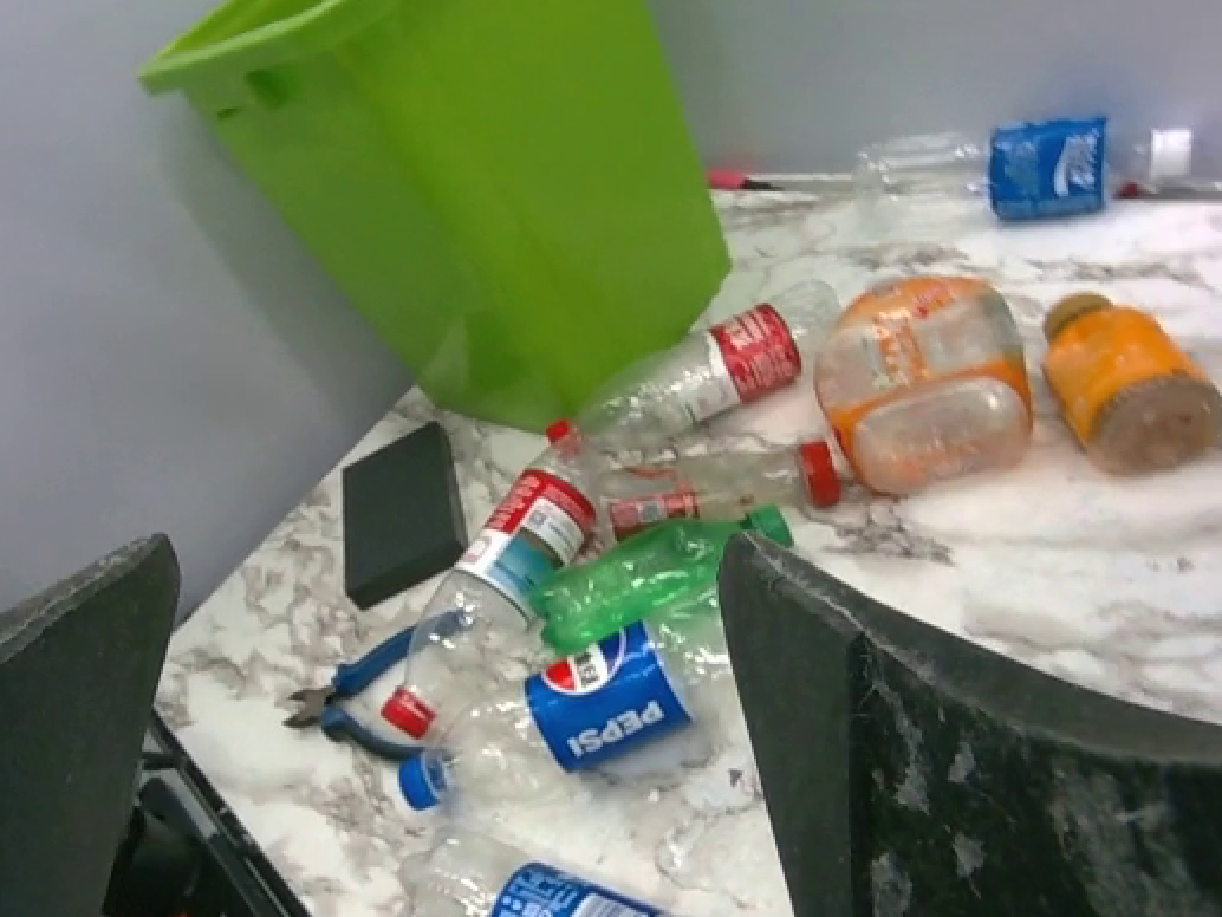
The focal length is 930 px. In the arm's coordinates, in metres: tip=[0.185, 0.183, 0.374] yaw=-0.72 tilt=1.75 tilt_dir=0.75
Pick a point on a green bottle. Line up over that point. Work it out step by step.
Green bottle: at (658, 570)
Spot straight below the gripper: below the image
Gap right in the image ≈ -0.037 m
Gap up in the image ≈ 0.272 m
Image right, in the arm's axes = (cos(yaw), sin(yaw)) = (cos(-0.72), sin(-0.72)) = (0.752, -0.659)
Image up, in the arm's axes = (-sin(yaw), cos(yaw)) = (0.659, 0.752)
Move = gap right × image right + gap up × image up = -0.037 × (0.752, -0.659) + 0.272 × (0.659, 0.752) = (0.151, 0.229) m
New position = tip + move = (0.185, 0.183) + (0.151, 0.229) = (0.336, 0.412) m
Distance to move = √(0.151² + 0.229²) = 0.274 m
Lined up before moving (within 0.02 m)? 0.274 ≥ 0.02, so no
